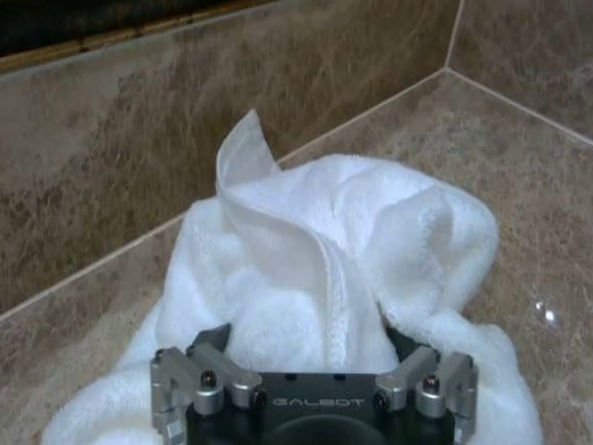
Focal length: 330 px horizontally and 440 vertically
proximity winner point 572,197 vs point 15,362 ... Point 15,362
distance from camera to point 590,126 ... 0.38 m
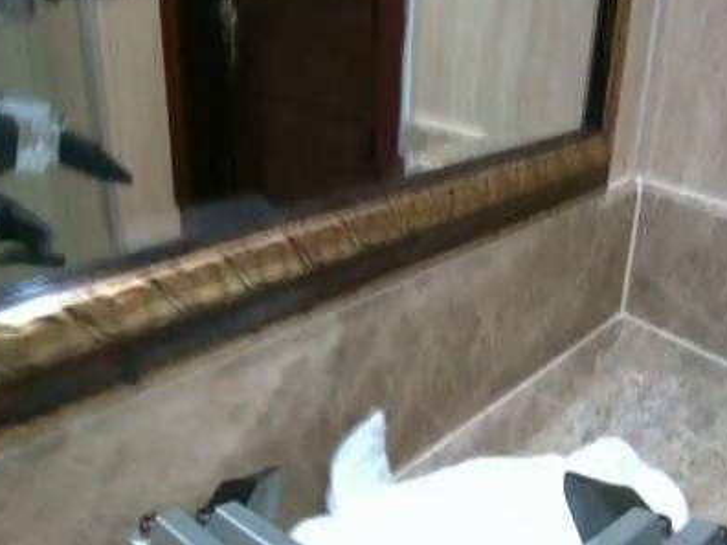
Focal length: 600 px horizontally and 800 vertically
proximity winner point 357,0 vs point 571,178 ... Point 571,178
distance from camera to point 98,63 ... 1.31 m
